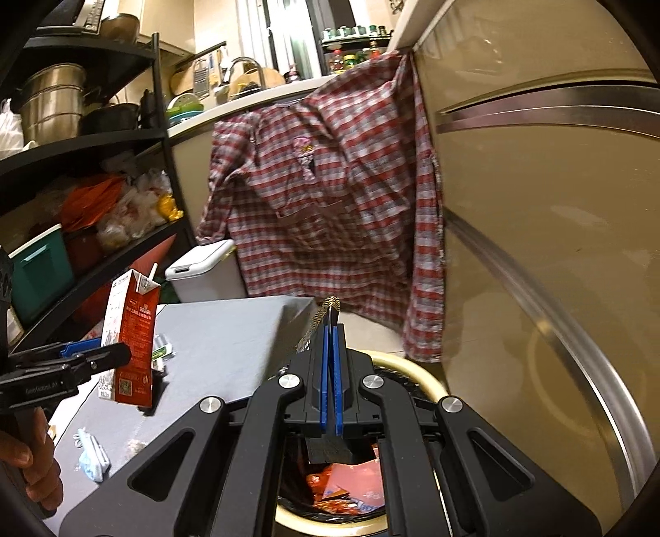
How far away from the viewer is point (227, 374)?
33.3cm

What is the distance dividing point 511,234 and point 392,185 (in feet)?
1.042

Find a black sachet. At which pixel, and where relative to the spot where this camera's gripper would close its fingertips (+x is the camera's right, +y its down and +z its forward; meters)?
(328, 314), offset (-0.002, -0.014, 0.002)

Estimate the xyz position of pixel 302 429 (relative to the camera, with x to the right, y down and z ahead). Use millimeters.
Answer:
(-8, 48, 65)

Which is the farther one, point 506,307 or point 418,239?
point 418,239

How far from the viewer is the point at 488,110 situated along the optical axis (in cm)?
19.4

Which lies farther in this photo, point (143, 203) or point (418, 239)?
point (143, 203)

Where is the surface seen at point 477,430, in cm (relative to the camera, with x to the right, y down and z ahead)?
(4.1, 4.4, 5.1)

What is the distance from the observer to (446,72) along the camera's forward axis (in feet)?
0.835

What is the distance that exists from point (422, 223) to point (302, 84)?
0.584 metres

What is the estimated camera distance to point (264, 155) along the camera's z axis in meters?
0.756

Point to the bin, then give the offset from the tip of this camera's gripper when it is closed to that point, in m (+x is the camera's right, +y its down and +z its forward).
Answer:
(429, 384), offset (0.130, 0.113, 0.163)

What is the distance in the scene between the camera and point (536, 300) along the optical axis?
0.175 m

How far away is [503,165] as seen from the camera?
19.8 cm

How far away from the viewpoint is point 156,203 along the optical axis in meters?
0.788

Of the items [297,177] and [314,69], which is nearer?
[297,177]

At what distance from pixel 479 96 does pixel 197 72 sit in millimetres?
1631

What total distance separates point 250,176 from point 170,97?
111.3 centimetres

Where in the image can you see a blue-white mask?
(93, 455)

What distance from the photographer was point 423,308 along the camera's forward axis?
520mm
